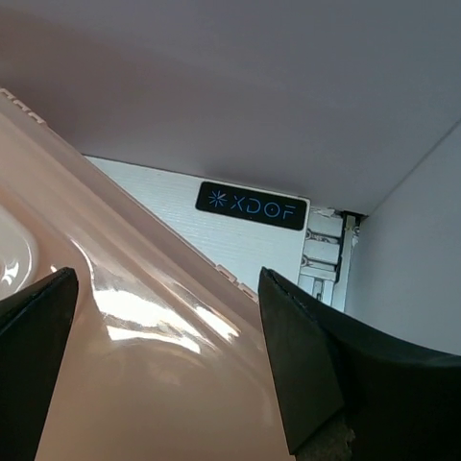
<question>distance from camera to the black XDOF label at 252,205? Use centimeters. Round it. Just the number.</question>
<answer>38</answer>
